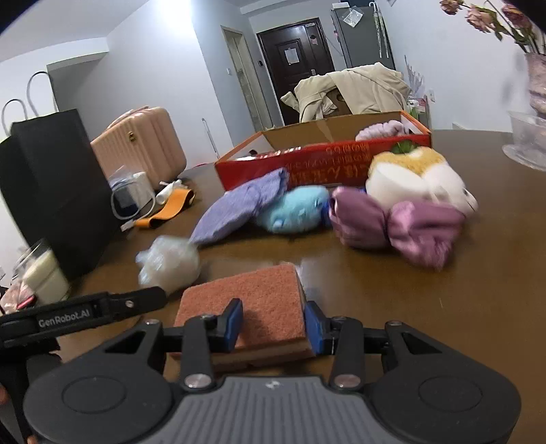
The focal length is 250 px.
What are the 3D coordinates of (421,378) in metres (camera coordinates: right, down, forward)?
(0.039, 0.035, 0.052)

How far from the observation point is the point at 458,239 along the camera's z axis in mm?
205

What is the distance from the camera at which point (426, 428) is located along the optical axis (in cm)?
3.5

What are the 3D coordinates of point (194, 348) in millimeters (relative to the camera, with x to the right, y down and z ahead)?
(-26, 33, 73)

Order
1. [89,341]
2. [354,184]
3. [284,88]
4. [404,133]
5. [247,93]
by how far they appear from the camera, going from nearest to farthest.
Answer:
[89,341] < [354,184] < [404,133] < [247,93] < [284,88]

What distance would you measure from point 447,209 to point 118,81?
3.901 metres

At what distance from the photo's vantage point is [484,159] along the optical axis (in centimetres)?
32.2

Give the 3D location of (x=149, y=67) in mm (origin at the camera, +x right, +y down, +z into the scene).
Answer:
(-1550, -2213, 2262)

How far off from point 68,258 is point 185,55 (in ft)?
9.447

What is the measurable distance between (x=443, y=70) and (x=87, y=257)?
1.806 m

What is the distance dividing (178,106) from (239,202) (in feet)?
9.835

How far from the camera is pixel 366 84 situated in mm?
888

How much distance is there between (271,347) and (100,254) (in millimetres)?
453

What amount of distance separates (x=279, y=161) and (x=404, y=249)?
228 mm

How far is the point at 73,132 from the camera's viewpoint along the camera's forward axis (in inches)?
15.65

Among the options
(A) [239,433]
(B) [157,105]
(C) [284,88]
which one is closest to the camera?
(A) [239,433]

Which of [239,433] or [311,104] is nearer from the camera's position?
[239,433]

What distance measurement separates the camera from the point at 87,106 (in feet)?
8.892

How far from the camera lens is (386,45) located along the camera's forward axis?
1.949 m

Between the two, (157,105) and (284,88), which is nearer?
(157,105)

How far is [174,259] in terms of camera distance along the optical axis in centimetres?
24.2

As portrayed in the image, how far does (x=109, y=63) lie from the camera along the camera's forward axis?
7.361ft

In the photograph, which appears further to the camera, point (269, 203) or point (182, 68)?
point (182, 68)
